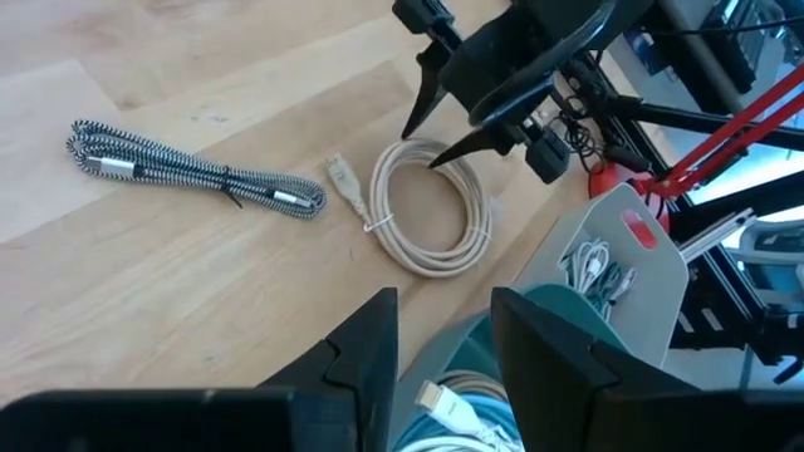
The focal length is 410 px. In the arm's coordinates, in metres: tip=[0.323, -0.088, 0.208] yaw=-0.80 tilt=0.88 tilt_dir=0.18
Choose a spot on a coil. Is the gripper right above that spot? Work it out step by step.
Coil: pixel (427, 206)
Where the gripper would land: (247, 346)
Offset right in the image ≈ 0.152 m
Offset up in the image ≈ 0.138 m
Image right, in the arm's axes = (cos(yaw), sin(yaw)) = (cos(-0.80), sin(-0.80)) = (0.697, -0.717)
Image up, in the arm's axes = (-sin(yaw), cos(yaw)) = (0.717, 0.697)
Move = offset right * image right + offset up * image up = 0.152 * (0.697, -0.717) + 0.138 * (0.717, 0.697) = (0.205, -0.013) m
Target = tip + move = (0.323, -0.088) + (0.205, -0.013) = (0.528, -0.101) m
Distance to move = sqrt(0.205^2 + (-0.013)^2) = 0.205 m
Lined up (within 0.02 m)? 0.205 >= 0.02, so no
